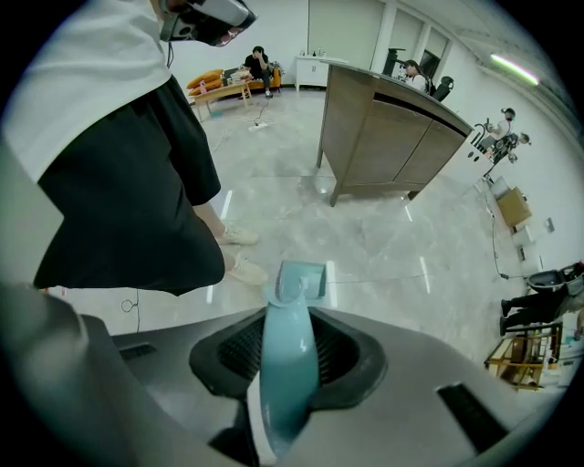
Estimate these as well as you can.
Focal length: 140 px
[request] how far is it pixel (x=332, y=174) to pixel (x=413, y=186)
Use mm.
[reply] ~636 millimeters
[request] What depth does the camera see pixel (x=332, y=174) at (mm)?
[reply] ~1038 millimeters
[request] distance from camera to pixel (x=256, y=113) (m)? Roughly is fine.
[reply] ~1.58 meters
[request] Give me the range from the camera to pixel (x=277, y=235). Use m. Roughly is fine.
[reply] ~0.83 meters
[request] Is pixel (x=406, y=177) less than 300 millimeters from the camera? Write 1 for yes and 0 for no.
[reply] 0
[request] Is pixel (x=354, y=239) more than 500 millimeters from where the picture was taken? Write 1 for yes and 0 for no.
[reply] 1
